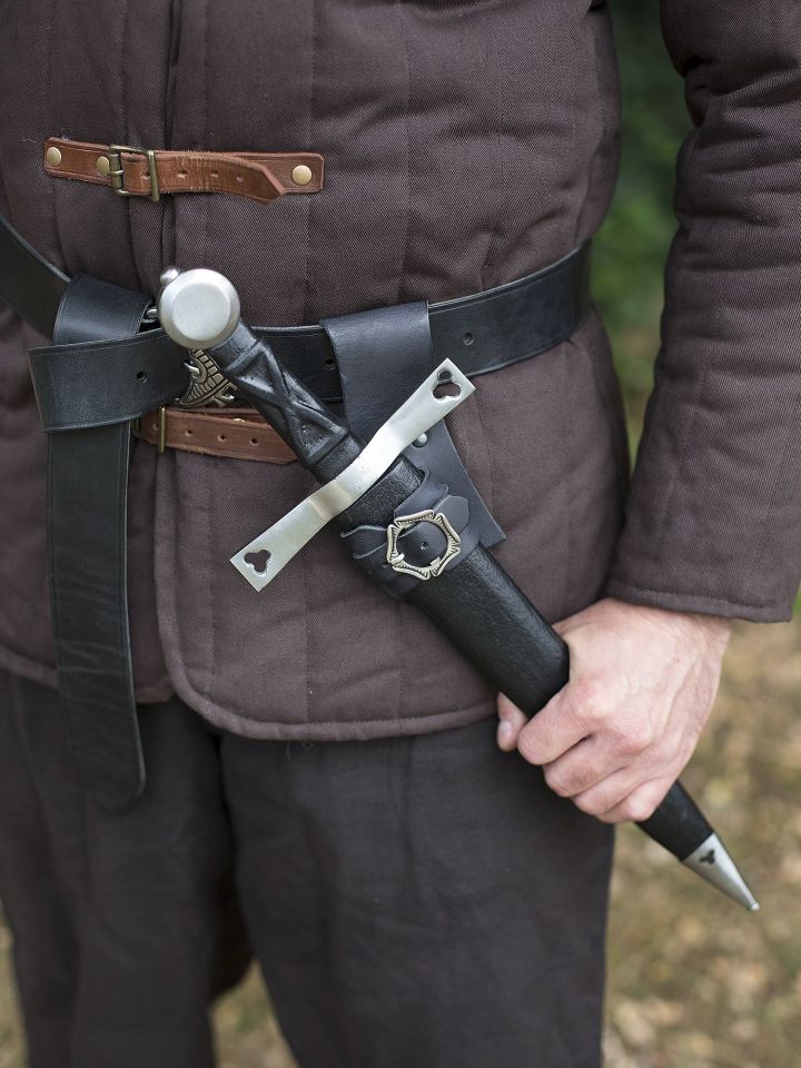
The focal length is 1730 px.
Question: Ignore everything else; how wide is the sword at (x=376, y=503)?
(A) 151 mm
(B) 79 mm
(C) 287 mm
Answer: A

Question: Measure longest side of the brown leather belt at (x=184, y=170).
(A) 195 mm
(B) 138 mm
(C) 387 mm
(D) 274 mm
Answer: B

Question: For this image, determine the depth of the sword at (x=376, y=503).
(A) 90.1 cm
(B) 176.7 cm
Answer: A

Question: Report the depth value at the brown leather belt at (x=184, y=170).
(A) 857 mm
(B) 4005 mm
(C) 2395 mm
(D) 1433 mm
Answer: A

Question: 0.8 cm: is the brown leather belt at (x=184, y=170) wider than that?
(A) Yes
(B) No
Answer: A

